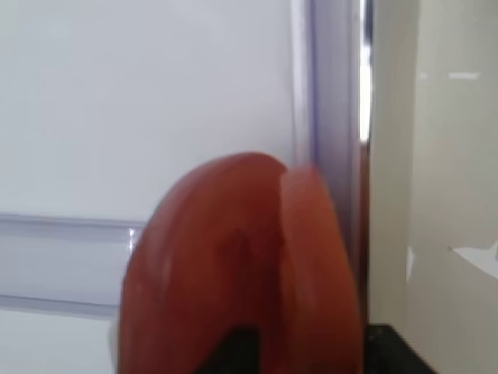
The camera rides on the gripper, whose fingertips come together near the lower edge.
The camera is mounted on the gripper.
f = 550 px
Q: Should the gripper go up or down in the onboard camera view so it's aimed squarely at the tomato slice at (320, 286)?
A: up
Q: what is distance of the tomato slice at (320, 286) to the camera
A rough figure will do.
A: 0.10 m
